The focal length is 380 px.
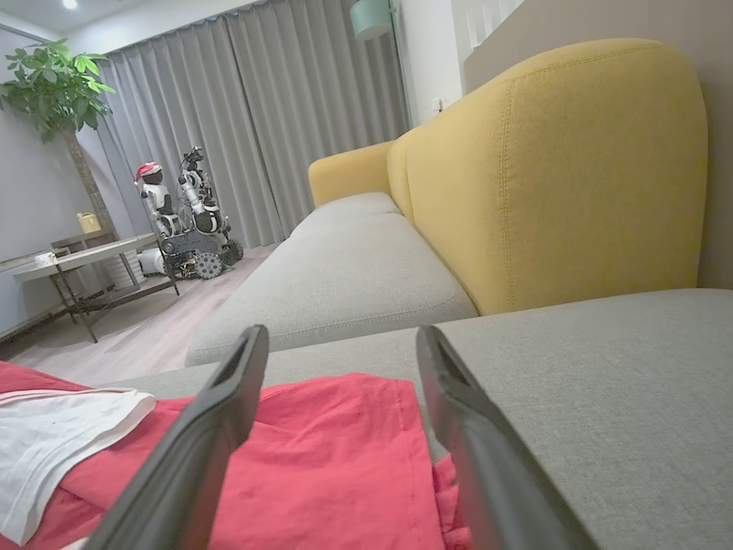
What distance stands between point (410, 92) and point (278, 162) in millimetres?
1359

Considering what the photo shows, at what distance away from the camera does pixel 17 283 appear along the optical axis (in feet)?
6.688

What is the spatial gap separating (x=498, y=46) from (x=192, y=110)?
10.471ft

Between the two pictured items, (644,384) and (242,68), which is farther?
(242,68)

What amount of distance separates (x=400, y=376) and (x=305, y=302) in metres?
0.389

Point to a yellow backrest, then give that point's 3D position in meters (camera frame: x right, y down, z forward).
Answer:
[551,167], at (0.249, -0.144, 0.539)

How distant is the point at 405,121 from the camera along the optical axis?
11.830ft

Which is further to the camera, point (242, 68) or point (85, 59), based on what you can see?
point (242, 68)

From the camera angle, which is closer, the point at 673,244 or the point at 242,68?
the point at 673,244

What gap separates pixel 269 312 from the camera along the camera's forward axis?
2.339 ft

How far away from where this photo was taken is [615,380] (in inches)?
12.09

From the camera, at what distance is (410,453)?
0.843 feet

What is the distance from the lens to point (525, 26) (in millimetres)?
1080

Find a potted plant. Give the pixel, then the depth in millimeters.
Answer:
(53, 92), 2694 millimeters

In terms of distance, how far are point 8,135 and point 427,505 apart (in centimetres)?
372.6

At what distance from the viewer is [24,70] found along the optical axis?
2.618 metres

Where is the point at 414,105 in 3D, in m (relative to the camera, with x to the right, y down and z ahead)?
(0.377, -1.344, 3.134)

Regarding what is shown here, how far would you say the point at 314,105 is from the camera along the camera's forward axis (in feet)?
11.682

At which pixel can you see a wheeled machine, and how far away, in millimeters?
(190, 244), 3006 millimeters

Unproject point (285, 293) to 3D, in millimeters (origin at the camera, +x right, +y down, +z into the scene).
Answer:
(-169, 39, 778)
